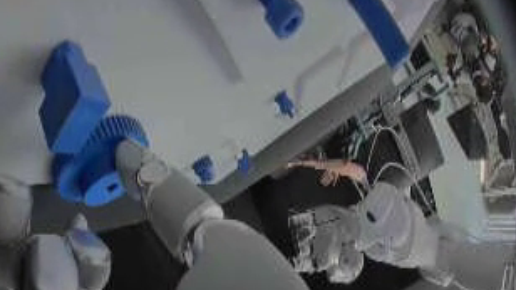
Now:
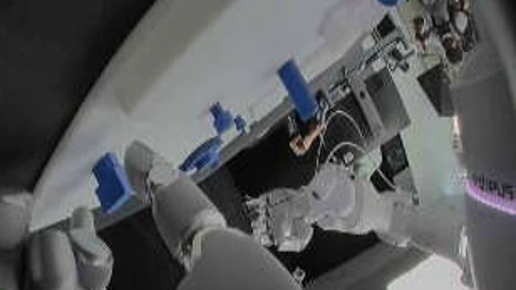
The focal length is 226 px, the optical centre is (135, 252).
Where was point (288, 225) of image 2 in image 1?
[336, 250]
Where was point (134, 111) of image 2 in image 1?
moved
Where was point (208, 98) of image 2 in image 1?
out of view
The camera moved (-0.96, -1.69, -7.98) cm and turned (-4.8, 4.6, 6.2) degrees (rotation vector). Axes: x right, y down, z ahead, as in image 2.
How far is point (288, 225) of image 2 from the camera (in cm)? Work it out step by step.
Same point in image 1: (336, 250)
Lens distortion: too large to triangulate
Depth ~ 34.2 cm
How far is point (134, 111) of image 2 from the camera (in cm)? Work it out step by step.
Same point in image 1: it moved, so can't triangulate
Depth ~ 8.1 cm
